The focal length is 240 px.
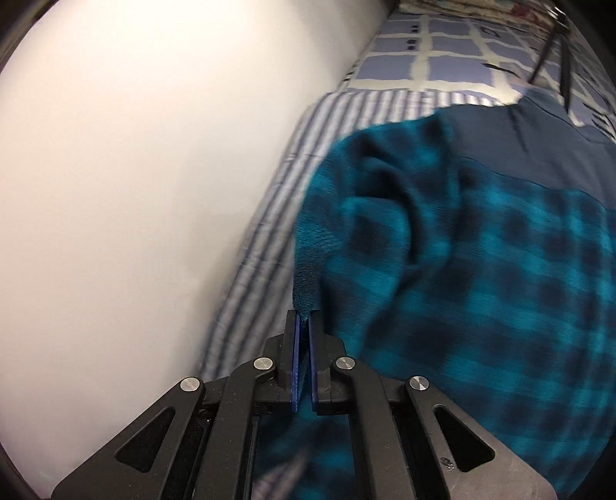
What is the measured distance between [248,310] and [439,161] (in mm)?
291

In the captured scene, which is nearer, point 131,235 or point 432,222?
point 432,222

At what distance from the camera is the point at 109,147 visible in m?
0.168

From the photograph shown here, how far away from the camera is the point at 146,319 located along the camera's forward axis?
0.262m

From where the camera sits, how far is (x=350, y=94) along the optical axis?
0.371 m

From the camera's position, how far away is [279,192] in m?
0.345

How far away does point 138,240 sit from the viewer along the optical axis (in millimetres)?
231

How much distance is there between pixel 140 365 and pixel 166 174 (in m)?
0.266

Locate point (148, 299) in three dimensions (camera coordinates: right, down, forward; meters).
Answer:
(-0.197, 0.053, 0.259)

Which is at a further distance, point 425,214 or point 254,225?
point 254,225

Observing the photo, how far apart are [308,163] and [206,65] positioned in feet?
0.685

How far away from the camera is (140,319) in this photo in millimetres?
254

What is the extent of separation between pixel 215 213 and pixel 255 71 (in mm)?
226

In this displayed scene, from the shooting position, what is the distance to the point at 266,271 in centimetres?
30.7

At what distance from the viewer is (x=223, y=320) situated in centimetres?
31.8

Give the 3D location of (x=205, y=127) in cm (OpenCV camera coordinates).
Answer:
(-12.2, -16.6, 25.3)

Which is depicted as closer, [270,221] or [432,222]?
[432,222]
